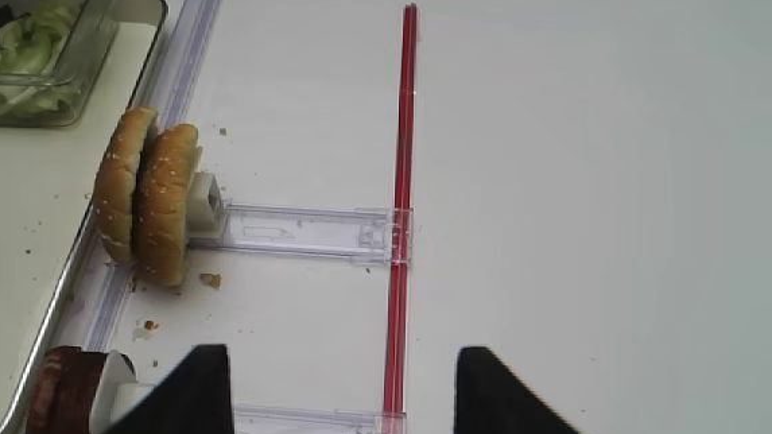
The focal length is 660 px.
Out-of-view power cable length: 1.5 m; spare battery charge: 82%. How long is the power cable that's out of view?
The power cable is 1.5 m long.

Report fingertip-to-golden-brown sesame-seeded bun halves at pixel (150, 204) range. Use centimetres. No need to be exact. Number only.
24

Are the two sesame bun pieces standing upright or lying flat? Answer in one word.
Upright

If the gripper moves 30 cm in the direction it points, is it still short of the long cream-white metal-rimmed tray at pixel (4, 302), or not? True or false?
False

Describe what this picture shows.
A robot's dark gripper fingers reach over a white surface with clear plastic rails and a red strip, where two sesame bun pieces stand beside a metal-rimmed tray and a clear container of lettuce sits at the top left.

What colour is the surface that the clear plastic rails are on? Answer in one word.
White

